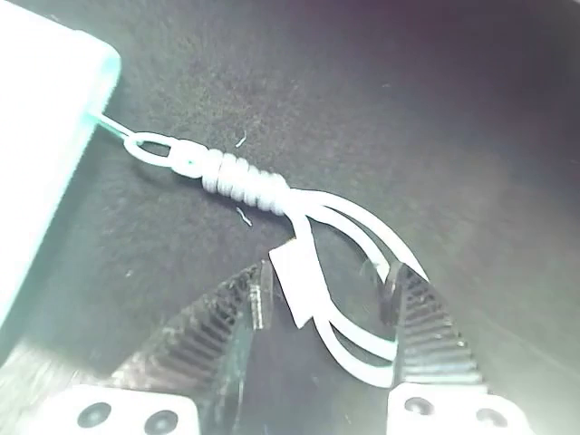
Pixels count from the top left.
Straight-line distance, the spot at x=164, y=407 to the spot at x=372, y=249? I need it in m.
The distance is about 0.132 metres.
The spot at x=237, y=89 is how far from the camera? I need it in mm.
Estimated at 176 millimetres.
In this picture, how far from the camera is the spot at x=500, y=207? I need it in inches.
Estimated at 8.2 inches.
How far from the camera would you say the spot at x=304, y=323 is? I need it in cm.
I'd estimate 18.2 centimetres.
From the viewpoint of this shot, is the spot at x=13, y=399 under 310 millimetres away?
Yes.
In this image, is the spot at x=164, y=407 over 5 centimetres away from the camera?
Yes.
